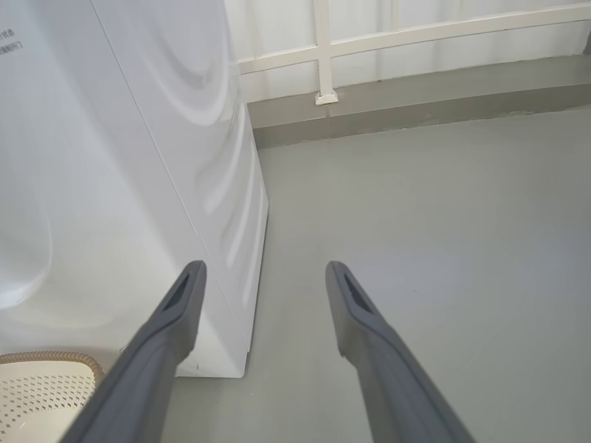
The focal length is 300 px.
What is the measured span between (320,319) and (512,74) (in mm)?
937

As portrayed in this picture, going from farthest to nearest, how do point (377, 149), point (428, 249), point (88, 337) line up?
point (377, 149) > point (428, 249) > point (88, 337)

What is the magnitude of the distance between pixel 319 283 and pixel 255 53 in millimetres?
707

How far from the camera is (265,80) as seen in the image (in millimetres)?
948

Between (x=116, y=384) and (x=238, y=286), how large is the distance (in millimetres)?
368

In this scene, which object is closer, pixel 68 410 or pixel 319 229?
pixel 68 410

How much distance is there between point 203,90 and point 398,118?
2.320ft

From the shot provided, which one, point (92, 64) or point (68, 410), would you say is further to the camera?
point (68, 410)

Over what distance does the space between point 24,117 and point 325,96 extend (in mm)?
862

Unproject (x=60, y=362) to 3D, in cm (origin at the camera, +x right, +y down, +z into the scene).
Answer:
(-29.8, 18.1, 34.2)

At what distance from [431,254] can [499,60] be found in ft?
2.621

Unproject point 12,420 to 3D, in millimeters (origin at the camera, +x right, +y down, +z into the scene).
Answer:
(-428, 305, 390)

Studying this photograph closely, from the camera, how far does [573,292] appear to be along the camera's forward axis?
478 millimetres

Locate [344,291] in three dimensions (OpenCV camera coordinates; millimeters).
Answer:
(13, 20, 87)

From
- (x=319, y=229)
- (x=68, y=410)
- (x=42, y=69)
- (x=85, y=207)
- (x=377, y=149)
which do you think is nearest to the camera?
(x=42, y=69)

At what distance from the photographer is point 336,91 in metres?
1.006

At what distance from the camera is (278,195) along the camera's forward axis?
764 millimetres

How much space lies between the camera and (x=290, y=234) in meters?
0.649

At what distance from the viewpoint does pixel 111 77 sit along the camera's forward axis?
17.7 cm

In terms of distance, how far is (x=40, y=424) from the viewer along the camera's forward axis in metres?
0.395

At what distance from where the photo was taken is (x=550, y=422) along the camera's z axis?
14.17 inches

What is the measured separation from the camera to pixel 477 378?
405mm

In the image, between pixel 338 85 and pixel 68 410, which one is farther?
pixel 338 85
